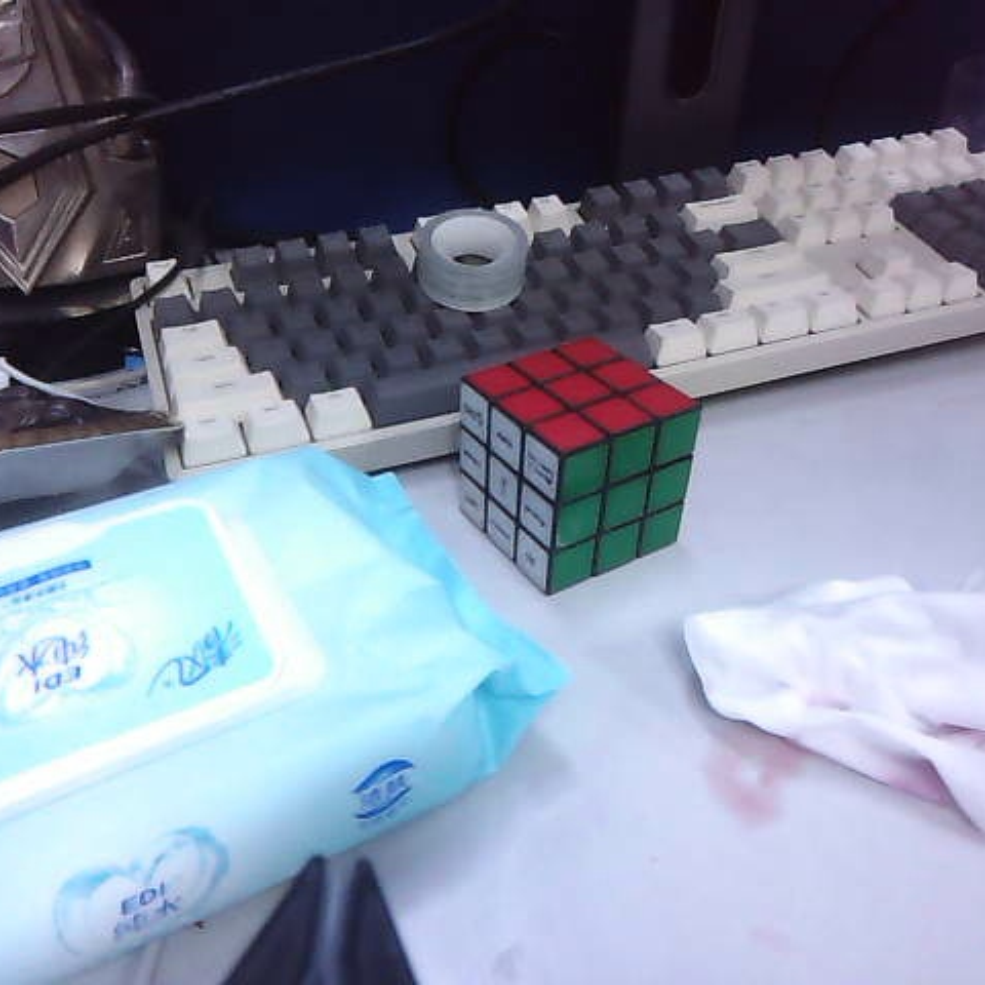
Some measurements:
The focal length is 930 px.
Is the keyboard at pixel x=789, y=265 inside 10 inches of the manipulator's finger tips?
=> No.
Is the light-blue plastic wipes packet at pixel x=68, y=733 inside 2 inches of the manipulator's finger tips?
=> No.
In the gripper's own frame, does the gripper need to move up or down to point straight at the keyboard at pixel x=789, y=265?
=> Down.
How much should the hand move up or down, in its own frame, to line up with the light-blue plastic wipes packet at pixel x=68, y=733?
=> Down: 2.4 inches.
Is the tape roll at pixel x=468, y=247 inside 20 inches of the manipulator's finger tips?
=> Yes.
